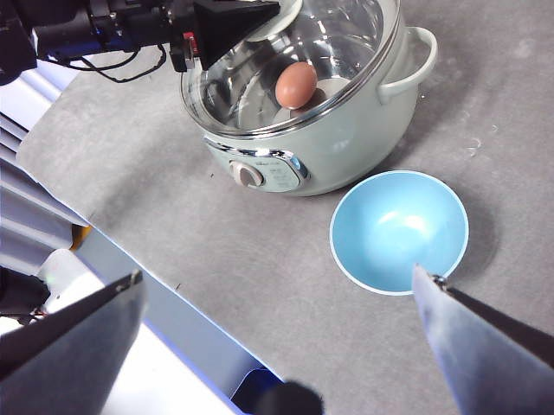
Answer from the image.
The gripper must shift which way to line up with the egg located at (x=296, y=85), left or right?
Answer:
right
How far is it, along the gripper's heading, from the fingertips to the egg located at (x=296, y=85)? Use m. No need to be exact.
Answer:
0.34
